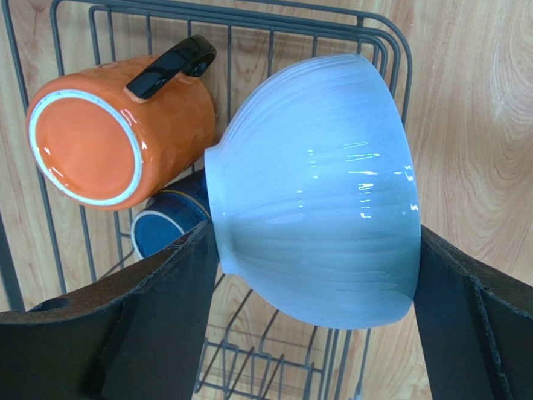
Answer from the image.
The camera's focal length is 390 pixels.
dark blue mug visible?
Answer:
yes
